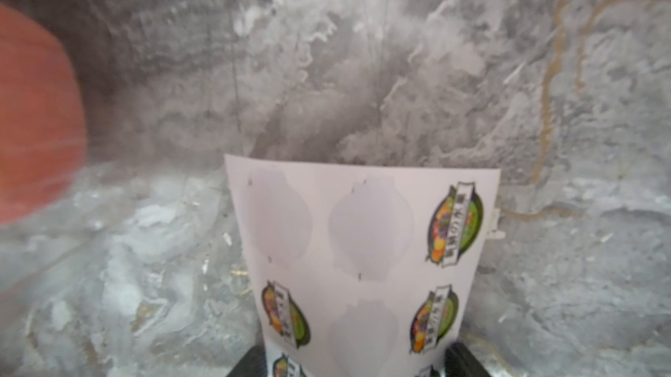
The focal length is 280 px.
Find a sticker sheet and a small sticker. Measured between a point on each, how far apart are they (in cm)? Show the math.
Sticker sheet: pixel (400, 273), depth ≈ 7.6 cm
Small sticker: pixel (455, 225), depth ≈ 7.7 cm
Gap across the image ≈ 2.0 cm
Depth gap = 7.7 - 7.6 = 0.1 cm
Straight-line distance = sqrt(gap across the image^2 + depth gap^2) = sqrt(2.0^2 + 0.1^2) = 2.0 cm
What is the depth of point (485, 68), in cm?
6.9
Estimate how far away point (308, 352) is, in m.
0.08
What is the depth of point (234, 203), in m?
0.08
